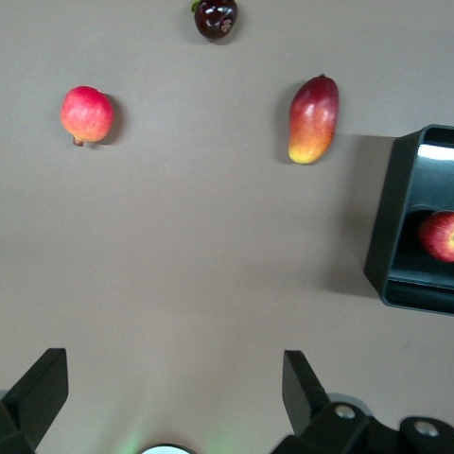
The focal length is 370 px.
how far left-right is the red-yellow fruit near (315, 104) relative to the hand

right by 0.170 metres

remaining end effector advance to the red-yellow fruit near (315, 104)?

roughly 0.355 metres

